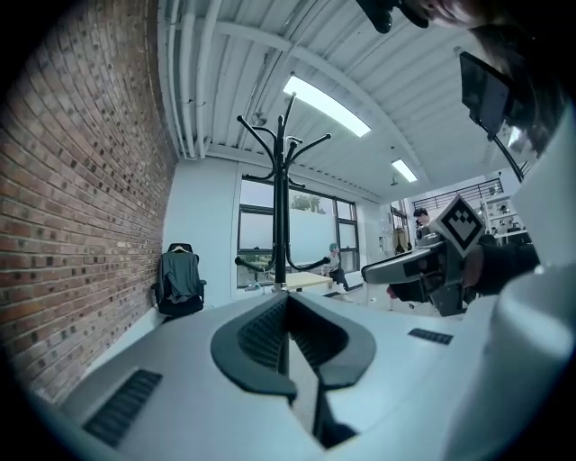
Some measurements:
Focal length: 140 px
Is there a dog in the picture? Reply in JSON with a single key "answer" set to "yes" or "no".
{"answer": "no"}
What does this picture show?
It shows a gripper's view of a black coat stand in a bright room with a brick wall, large windows and a few people.
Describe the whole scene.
This is a wide fisheye view of a bright room with a brick wall on the left, a white ribbed ceiling with strip lights, and large windows at the back. A black coat stand rises in the middle, just beyond the gripper's dark jaws, and a chair with a dark garment over it stands by the wall on the left. On the right is another gripper-like device with a black and white square marker, and people can be seen in the background.
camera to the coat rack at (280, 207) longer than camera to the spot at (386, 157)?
no
